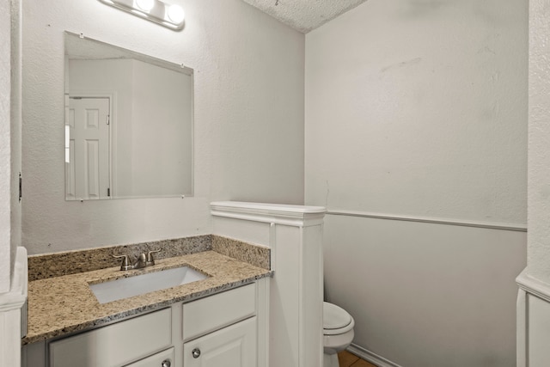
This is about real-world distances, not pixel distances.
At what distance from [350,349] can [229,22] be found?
7.96ft

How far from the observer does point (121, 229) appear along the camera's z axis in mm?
1418

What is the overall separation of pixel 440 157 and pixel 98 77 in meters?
1.88

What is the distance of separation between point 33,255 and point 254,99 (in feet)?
4.94

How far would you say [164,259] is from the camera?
1532 millimetres

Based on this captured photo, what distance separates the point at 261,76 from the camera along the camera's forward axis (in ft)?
6.72

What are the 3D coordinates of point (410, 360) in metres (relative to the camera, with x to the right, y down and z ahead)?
(0.84, 1.10, 1.74)

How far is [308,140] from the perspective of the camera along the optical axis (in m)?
2.35

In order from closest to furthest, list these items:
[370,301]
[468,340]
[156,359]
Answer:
[156,359] < [468,340] < [370,301]

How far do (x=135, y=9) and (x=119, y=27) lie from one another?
127 mm

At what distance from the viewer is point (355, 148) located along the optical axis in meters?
2.02

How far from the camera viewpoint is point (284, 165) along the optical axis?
2.21 m

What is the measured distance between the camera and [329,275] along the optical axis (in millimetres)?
2176

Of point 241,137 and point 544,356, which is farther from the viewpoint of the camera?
point 241,137

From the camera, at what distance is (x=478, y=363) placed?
1.49 m

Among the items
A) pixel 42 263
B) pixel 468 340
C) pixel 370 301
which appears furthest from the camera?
pixel 370 301

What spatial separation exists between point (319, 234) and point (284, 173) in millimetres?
952

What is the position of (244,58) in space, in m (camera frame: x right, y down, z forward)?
(-0.21, -0.87, 1.94)

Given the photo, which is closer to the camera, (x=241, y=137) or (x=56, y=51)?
(x=56, y=51)

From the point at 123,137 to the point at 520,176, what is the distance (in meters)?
1.98

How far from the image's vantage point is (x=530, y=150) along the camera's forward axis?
747 mm

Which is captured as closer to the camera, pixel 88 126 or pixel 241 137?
pixel 88 126

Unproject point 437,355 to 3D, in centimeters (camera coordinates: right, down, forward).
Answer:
(96, 101, 164)
